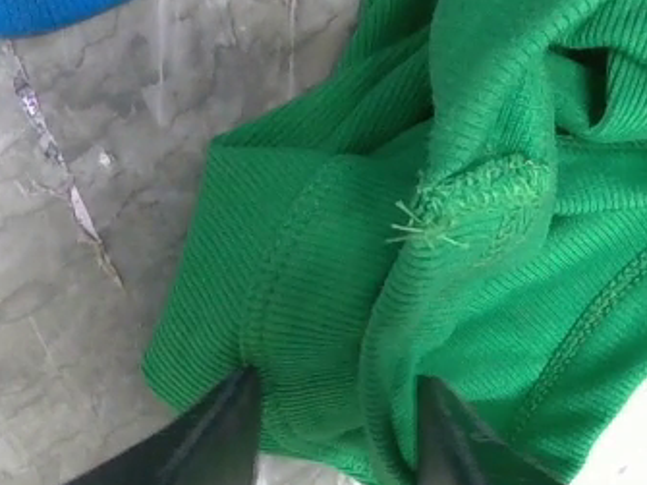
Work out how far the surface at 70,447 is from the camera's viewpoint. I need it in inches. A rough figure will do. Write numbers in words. Six inches
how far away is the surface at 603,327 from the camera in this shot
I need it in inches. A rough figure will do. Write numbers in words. Seven inches
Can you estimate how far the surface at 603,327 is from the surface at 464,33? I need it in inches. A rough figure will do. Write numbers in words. Three inches
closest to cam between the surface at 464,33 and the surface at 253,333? The surface at 464,33
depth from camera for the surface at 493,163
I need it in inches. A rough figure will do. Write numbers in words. Four inches
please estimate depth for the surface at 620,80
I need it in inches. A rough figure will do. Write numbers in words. Five inches
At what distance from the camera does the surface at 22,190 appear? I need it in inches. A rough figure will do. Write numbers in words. Six inches
